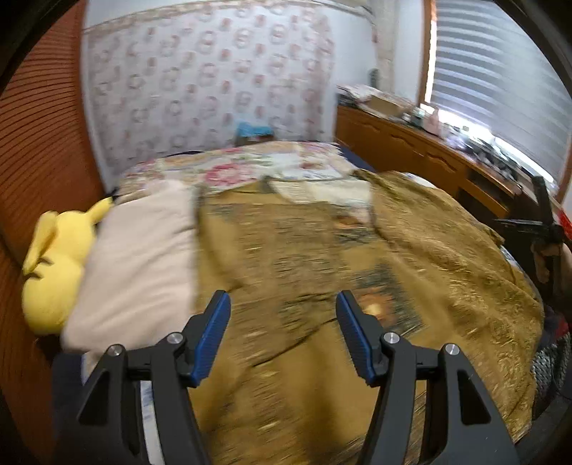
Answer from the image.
How far away from the viewer does point (378, 60) sit, in metres? Answer: 1.469 metres
Which is the more distant of point (112, 213) and point (176, 125)? Answer: point (176, 125)
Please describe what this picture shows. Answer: The picture shows a bedroom seen from above a black gripper, with a patterned garment spread out in front, a window with blinds at the right, and a hand holding a dark device at the right edge.
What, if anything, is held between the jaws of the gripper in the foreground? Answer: Nothing visible
camera to the gold-brown patterned garment at pixel (304, 250) distance pls
(in metres) Answer: 0.255 metres
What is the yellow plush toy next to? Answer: A pale pinkish-white cloth or cushion
Please tell me the depth of point (153, 186) as seen from the camera. (in metres) Answer: 0.291 metres
